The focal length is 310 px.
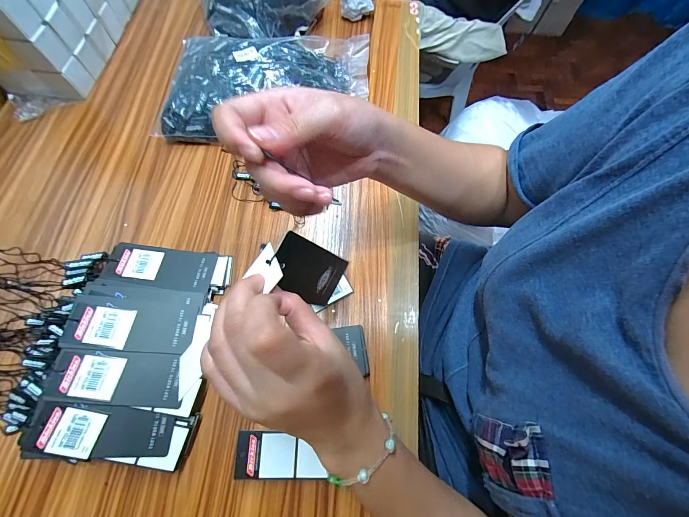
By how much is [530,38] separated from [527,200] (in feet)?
7.317

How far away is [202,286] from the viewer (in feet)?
1.104

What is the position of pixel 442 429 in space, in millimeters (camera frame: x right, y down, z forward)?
(119, 208, 371)

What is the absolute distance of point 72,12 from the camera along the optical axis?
0.421 metres

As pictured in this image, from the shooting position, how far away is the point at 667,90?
0.544 ft

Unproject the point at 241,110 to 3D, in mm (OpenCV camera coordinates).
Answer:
(-59, -85, 174)

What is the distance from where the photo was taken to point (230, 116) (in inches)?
6.60

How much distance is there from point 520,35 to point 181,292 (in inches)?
92.44

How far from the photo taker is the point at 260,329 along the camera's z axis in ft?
0.435

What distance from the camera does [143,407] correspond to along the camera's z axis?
28.0 cm

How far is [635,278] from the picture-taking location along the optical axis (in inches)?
6.38

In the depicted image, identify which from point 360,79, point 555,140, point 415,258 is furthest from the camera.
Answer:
point 360,79

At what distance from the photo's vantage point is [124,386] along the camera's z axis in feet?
0.917

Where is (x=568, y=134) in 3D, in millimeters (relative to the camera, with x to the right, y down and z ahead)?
(176, -97, 239)

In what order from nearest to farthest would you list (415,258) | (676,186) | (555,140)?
1. (676,186)
2. (555,140)
3. (415,258)

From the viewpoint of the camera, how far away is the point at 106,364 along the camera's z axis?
280 mm

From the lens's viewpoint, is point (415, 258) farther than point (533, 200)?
Yes

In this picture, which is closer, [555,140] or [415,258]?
[555,140]

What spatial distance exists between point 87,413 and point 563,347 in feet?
1.244

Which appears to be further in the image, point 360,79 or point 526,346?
point 360,79

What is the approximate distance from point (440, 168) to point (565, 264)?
0.425ft

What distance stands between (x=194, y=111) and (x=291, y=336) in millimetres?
387

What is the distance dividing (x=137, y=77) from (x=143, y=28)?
0.111 metres
